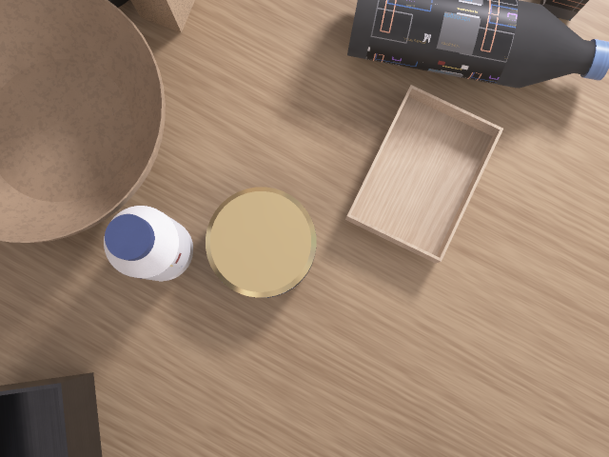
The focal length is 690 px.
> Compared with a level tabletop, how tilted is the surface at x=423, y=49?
53°.
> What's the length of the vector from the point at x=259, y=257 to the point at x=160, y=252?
8.3 centimetres.
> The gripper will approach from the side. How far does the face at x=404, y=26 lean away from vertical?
63°.
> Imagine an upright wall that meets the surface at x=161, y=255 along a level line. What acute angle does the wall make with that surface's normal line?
61°.
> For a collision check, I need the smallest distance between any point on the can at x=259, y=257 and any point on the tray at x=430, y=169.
2.7 centimetres.
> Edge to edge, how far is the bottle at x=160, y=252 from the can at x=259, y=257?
1.4 centimetres.
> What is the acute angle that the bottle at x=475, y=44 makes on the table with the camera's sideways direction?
11°.
